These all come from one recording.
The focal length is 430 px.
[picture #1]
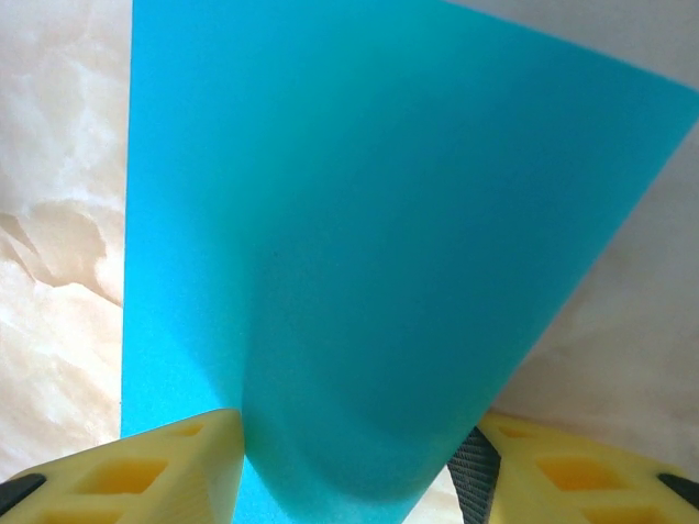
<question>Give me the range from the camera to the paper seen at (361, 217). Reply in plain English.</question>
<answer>The paper seen at (361, 217) appears at a camera distance of 7.3 centimetres.</answer>
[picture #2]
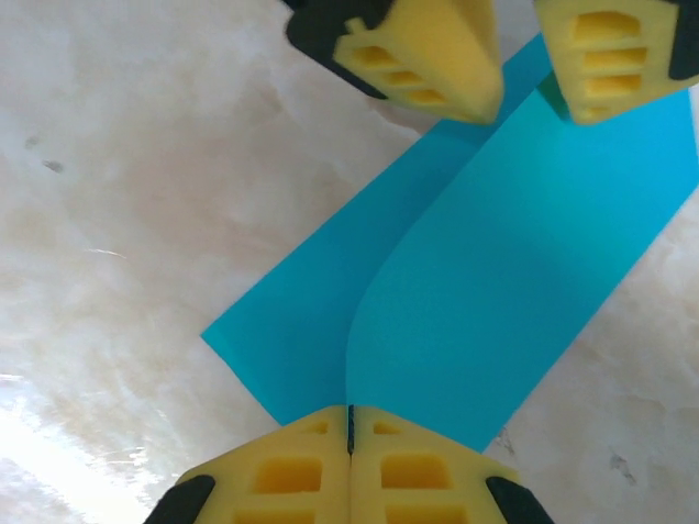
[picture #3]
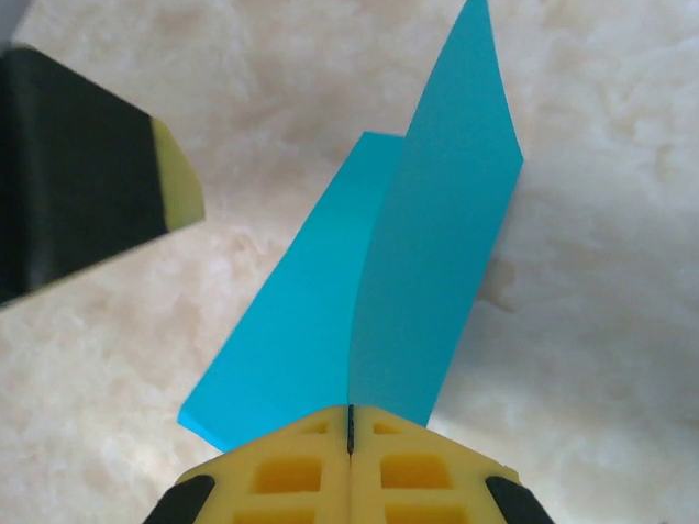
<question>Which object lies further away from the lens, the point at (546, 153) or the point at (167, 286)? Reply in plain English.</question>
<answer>From the camera's viewpoint, the farther of the point at (546, 153) and the point at (167, 286) is the point at (167, 286).</answer>
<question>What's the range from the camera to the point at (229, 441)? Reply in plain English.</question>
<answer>From the viewpoint of this photo, the point at (229, 441) is 18.1 centimetres away.</answer>
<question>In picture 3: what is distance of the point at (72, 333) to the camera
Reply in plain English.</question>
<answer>The point at (72, 333) lies at roughly 30.4 centimetres from the camera.</answer>
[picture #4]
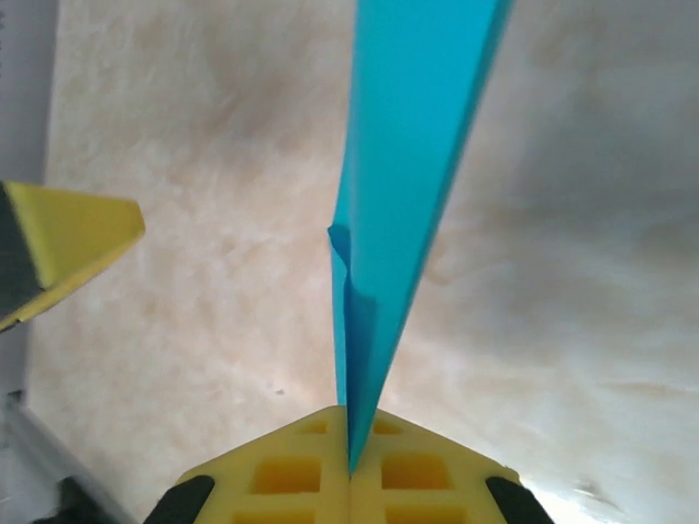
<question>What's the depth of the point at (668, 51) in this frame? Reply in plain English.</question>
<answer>The range from the camera to the point at (668, 51) is 16.0 centimetres.</answer>
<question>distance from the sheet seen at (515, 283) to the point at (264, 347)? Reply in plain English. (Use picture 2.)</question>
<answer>The vector from the sheet seen at (515, 283) to the point at (264, 347) has a length of 9.4 centimetres.</answer>
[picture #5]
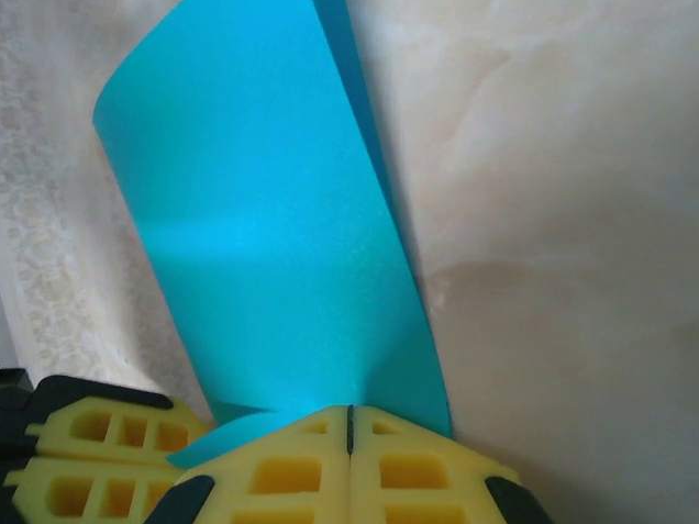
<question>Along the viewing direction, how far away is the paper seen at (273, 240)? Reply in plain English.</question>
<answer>Measured from the camera, the paper seen at (273, 240) is 9.9 centimetres away.</answer>
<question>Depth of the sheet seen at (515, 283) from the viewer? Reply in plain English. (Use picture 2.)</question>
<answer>The sheet seen at (515, 283) appears at a camera distance of 16.1 centimetres.</answer>
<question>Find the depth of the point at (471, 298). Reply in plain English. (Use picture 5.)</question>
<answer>The scene depth at the point at (471, 298) is 7.1 centimetres.</answer>
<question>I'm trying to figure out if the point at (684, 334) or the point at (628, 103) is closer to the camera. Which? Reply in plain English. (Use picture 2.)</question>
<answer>Weighing the point at (684, 334) against the point at (628, 103) for camera distance, the nearer is the point at (628, 103).</answer>
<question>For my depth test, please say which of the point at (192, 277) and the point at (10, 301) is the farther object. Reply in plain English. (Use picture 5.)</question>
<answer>Between the point at (10, 301) and the point at (192, 277), the one that lies farther from the camera is the point at (10, 301).</answer>
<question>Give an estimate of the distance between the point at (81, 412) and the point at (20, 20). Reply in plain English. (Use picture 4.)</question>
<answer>As the crow flies, the point at (81, 412) to the point at (20, 20) is 47.7 centimetres.</answer>
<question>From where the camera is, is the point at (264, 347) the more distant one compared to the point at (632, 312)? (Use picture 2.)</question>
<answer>no</answer>
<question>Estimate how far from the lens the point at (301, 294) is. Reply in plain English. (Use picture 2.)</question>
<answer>The depth of the point at (301, 294) is 14.9 centimetres.</answer>
